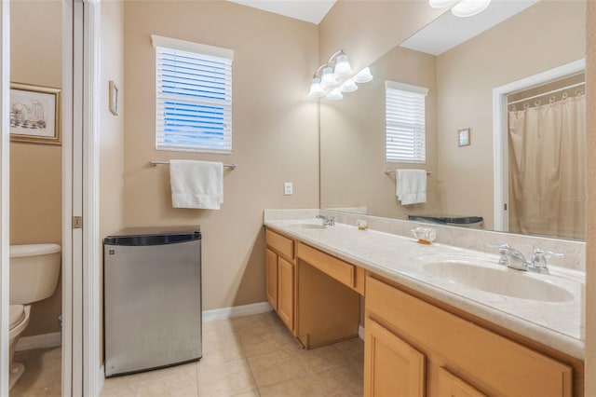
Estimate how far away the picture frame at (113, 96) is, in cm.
168.8
